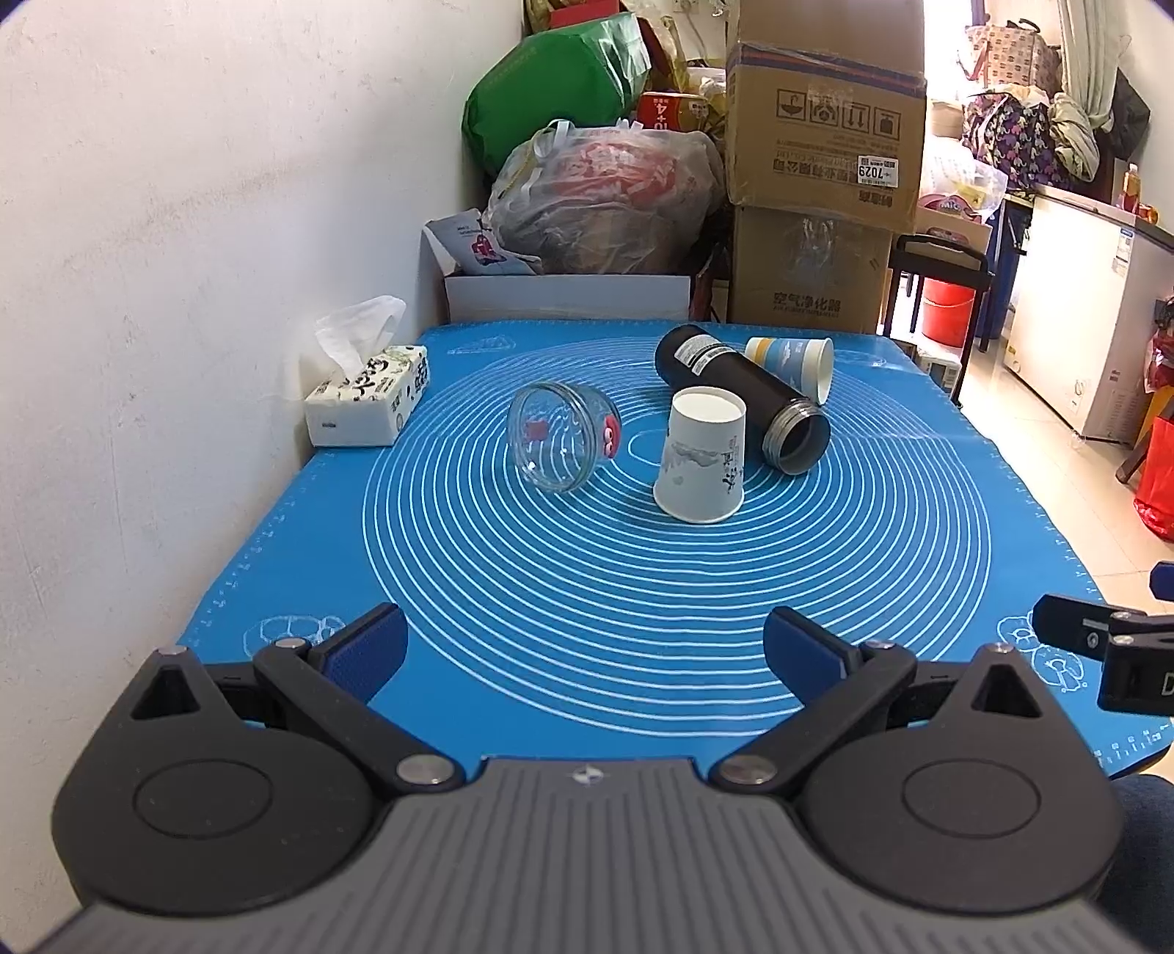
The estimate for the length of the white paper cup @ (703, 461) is 96 mm.
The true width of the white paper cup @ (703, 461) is 57 mm.
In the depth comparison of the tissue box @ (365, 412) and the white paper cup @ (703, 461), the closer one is the white paper cup.
